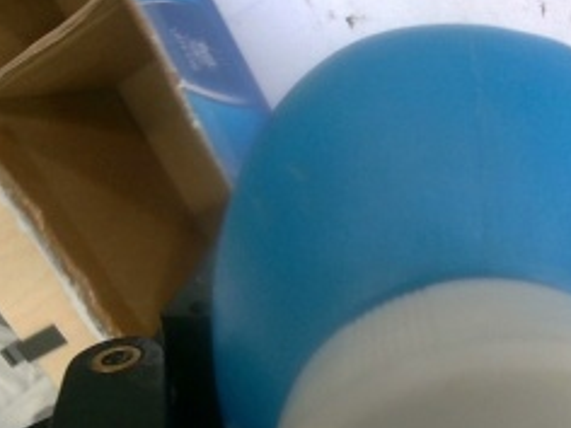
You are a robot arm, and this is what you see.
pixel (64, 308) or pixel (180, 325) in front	pixel (180, 325)
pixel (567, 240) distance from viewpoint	7.1 centimetres
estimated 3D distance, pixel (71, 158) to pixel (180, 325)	24.7 centimetres
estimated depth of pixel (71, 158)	31.5 centimetres
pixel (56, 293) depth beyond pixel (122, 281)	18.1 centimetres
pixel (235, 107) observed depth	30.5 centimetres
